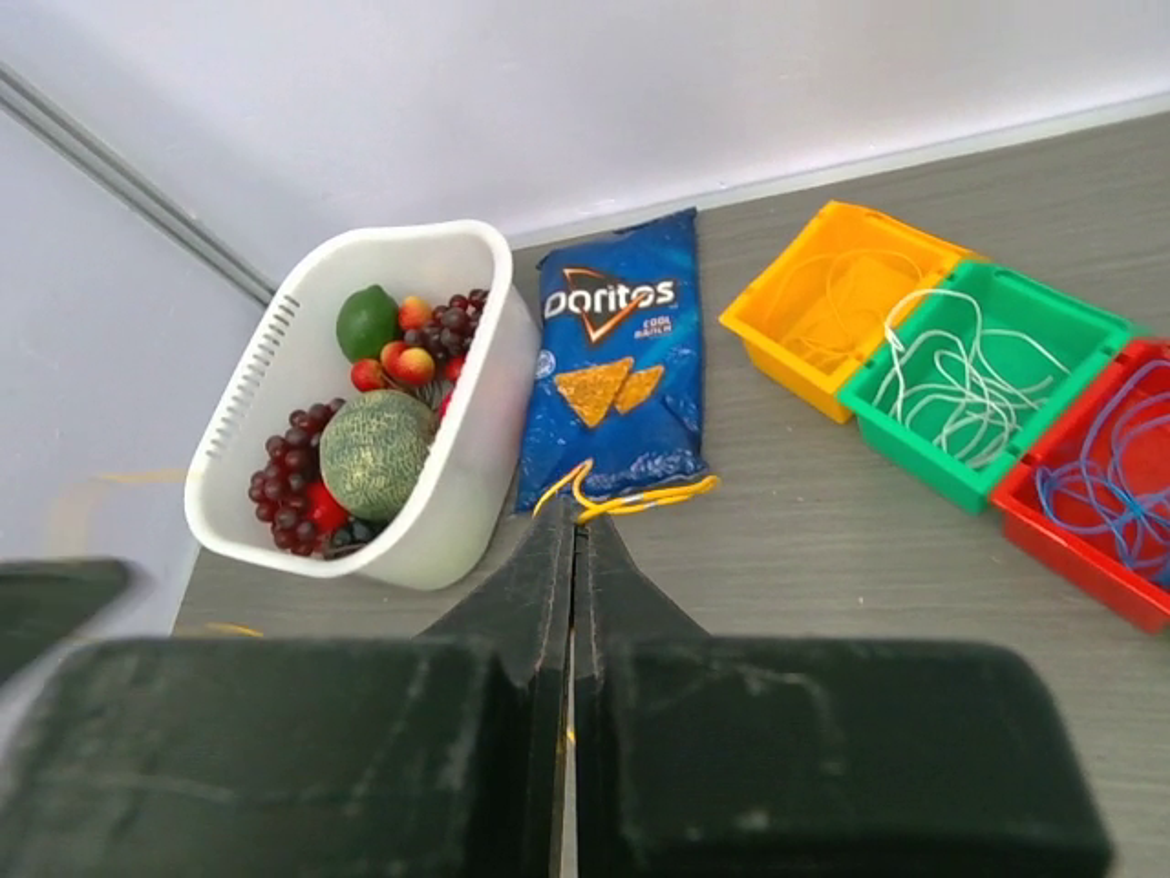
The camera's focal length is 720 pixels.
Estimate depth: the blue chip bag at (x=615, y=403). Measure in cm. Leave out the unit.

65.9

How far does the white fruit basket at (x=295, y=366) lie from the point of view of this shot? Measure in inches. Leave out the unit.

29.0

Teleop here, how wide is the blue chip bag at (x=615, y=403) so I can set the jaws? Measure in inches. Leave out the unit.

6.1

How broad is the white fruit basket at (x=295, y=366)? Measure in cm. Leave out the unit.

29.0

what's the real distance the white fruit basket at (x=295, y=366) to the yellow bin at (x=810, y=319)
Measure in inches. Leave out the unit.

20.1

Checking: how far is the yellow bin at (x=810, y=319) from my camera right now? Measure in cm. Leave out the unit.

63.2

